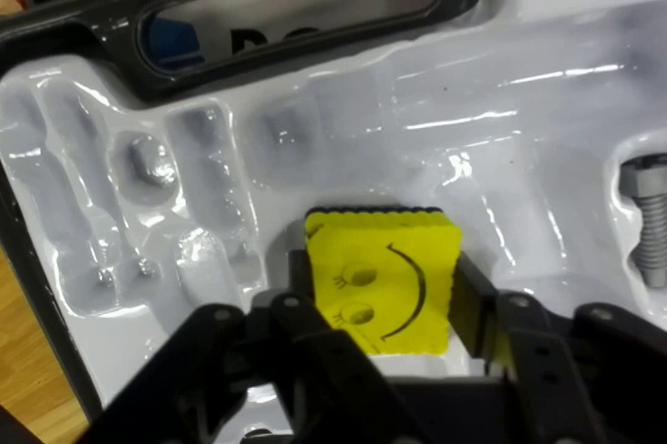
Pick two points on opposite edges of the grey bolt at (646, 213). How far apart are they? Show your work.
Physical size: about 4.6 cm
Edges: (640, 274), (653, 154)
Apparent size = sqrt((653 - 640)^2 + (274 - 154)^2) = 121 px
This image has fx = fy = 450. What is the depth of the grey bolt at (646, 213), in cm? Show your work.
Depth = focal length * physical size / apparent size = 450 * 4.6 / 121 = 17.1 cm
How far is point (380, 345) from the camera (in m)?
0.16
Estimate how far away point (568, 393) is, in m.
0.08
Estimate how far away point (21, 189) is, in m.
0.18
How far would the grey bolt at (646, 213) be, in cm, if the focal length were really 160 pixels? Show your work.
Depth = focal length * physical size / apparent size = 160 * 4.6 / 121 = 6.1 cm
